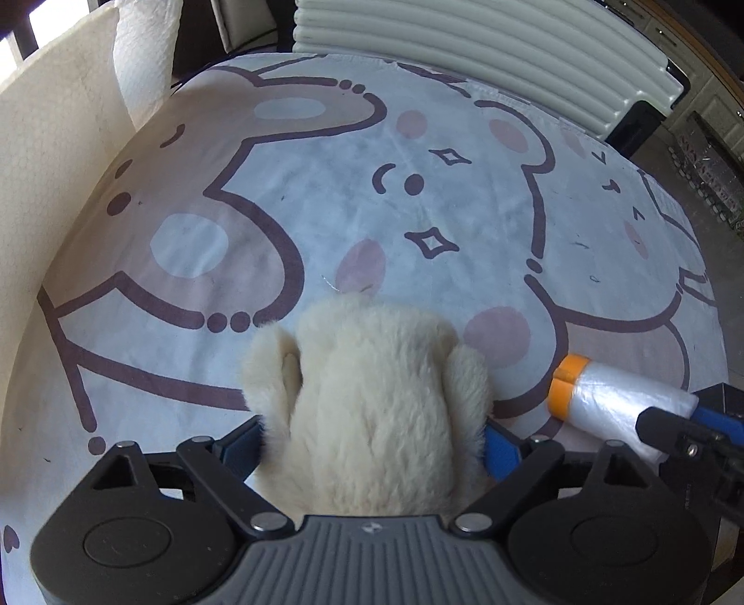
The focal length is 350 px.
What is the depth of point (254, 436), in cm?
11.7
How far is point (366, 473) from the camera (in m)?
0.097
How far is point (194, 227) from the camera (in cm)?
20.6
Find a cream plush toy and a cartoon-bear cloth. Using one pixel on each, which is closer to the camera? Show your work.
Cream plush toy: at (372, 396), depth ≈ 10.7 cm
Cartoon-bear cloth: at (419, 210), depth ≈ 23.4 cm
Depths: 10.7 < 23.4
Answer: cream plush toy
